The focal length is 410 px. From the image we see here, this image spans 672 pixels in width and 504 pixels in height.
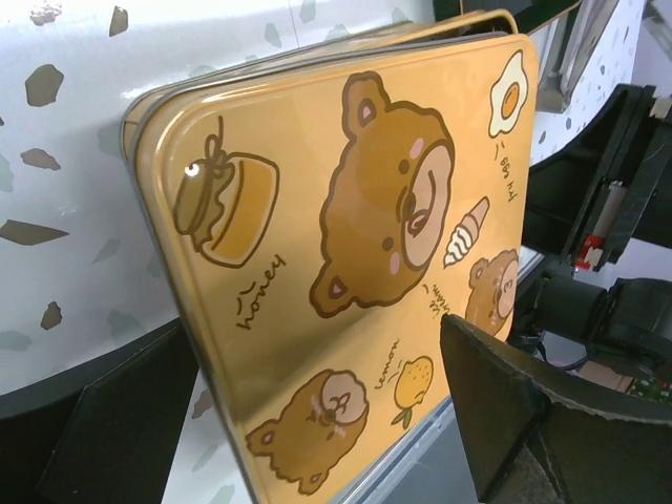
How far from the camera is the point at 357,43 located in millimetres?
168

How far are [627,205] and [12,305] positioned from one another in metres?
0.270

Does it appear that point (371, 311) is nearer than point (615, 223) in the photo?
Yes

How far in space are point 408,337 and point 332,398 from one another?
0.046 metres

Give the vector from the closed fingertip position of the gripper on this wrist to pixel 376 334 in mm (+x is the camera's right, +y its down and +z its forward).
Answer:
(22, 8, 20)

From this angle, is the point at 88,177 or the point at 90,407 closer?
the point at 90,407

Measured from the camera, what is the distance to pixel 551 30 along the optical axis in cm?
33.0

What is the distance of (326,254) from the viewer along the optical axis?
13.5cm

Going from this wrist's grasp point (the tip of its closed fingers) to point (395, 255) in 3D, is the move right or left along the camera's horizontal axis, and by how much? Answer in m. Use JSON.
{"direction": "right", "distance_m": 0.029}

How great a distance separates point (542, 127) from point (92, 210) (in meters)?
0.367

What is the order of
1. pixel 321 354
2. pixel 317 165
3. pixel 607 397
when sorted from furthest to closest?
pixel 321 354 > pixel 317 165 > pixel 607 397

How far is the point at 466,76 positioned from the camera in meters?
0.154

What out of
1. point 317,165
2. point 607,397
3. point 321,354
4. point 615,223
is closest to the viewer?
point 607,397

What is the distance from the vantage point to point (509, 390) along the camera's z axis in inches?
3.57

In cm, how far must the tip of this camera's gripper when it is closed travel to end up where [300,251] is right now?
3.3

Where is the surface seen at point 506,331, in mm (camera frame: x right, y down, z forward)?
(103, 48, 256)

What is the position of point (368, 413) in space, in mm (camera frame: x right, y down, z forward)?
(11, 70, 182)

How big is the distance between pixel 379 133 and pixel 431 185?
3.8 cm

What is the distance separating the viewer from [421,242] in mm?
169

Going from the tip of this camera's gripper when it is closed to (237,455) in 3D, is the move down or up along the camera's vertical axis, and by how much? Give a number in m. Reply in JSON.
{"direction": "down", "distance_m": 0.044}

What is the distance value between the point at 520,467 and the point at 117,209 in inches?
5.90

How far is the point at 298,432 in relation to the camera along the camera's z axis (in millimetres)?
154

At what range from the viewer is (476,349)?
0.366ft

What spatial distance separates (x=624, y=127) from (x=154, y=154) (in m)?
0.224

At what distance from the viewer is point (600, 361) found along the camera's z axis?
0.375 m

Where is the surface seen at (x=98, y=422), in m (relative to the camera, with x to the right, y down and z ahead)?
(-0.050, 0.034, 0.083)

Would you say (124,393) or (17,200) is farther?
(17,200)
